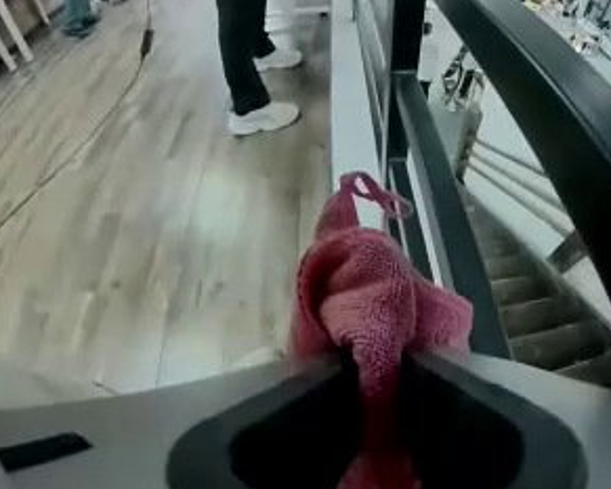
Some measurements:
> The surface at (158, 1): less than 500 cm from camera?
Yep
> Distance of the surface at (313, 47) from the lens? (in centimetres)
Around 168.2 cm
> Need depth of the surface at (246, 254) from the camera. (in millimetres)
Around 1076 mm
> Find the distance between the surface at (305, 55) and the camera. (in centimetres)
Around 164.8 cm
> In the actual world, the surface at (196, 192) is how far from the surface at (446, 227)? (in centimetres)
Around 114.4 cm
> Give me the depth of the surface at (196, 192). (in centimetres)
Around 125.8 cm
